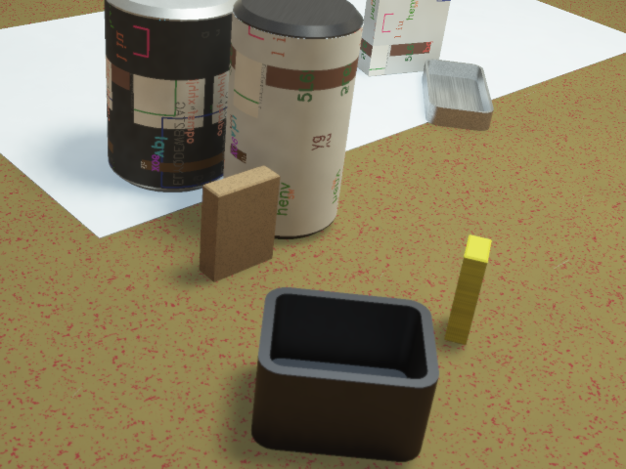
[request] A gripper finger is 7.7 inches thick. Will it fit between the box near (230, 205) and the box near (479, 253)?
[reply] No.
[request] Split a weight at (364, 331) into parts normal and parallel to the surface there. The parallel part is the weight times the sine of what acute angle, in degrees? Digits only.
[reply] 90
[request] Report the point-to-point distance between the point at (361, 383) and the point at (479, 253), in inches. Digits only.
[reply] 3.9
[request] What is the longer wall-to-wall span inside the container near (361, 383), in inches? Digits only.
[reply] 2.4
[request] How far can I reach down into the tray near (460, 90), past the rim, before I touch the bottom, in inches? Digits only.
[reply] 0.5
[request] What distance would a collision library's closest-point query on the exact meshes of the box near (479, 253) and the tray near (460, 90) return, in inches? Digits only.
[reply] 8.7
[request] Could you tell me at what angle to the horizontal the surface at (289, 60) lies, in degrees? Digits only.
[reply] 90
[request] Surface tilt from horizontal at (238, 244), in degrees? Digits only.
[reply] 90
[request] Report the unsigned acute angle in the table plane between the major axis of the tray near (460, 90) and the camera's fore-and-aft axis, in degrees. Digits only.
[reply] 0
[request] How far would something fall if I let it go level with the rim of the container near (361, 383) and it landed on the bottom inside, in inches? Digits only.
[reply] 1.4
